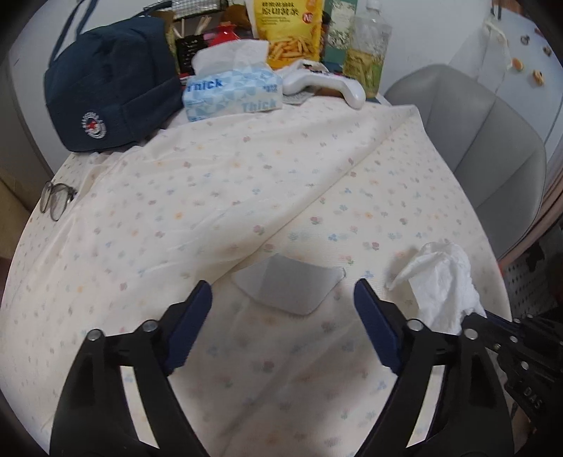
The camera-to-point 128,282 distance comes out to 5.4 inches.
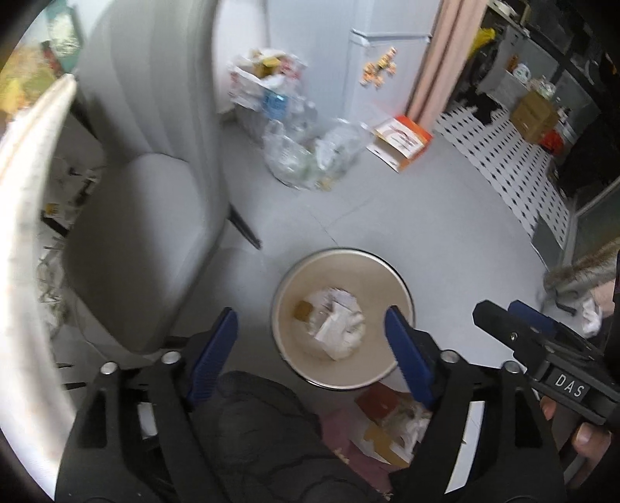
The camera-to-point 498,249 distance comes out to 35.0 inches.
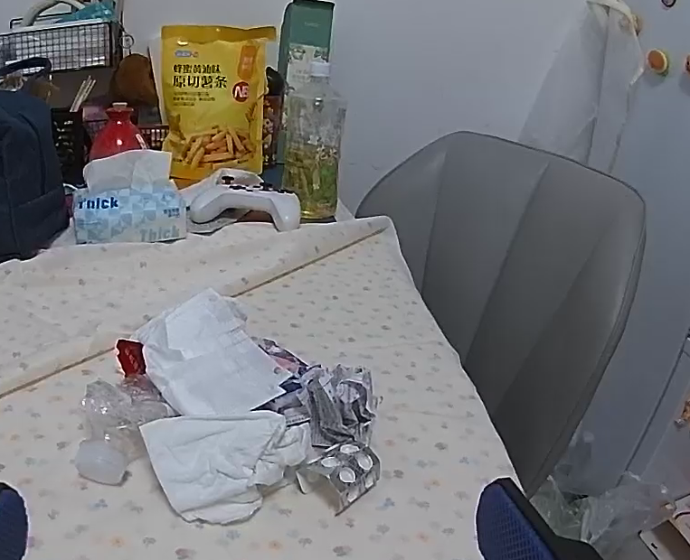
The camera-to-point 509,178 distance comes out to 32.7 inches.
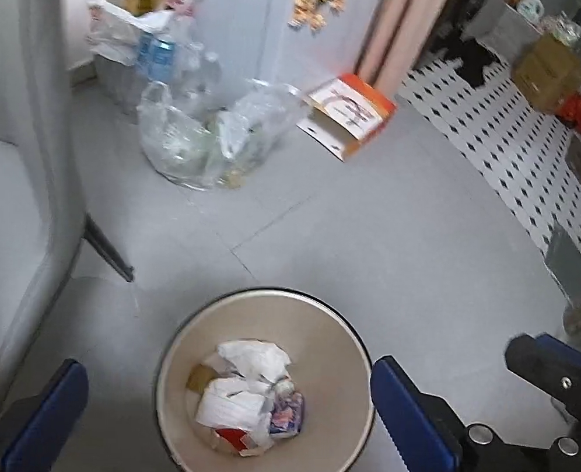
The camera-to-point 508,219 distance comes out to 47.1 inches.
